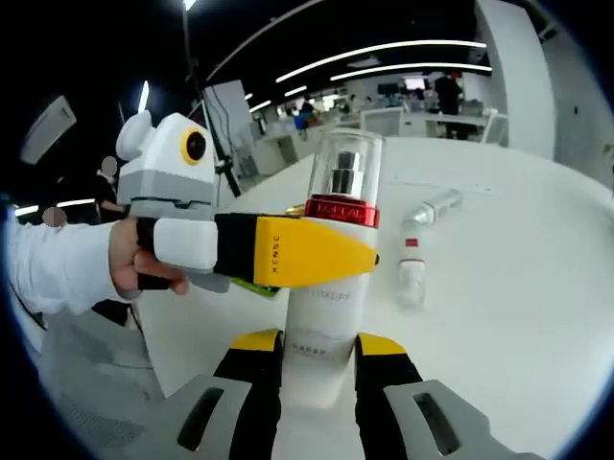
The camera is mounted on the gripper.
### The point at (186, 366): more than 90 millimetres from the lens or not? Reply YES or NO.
YES

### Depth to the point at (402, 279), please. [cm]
Approximately 19.4 centimetres

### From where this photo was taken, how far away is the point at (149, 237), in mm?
Approximately 79 millimetres

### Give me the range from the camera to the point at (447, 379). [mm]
Approximately 113 millimetres

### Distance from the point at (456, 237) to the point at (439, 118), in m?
Approximately 2.378 metres

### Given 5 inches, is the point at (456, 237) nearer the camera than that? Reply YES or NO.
NO

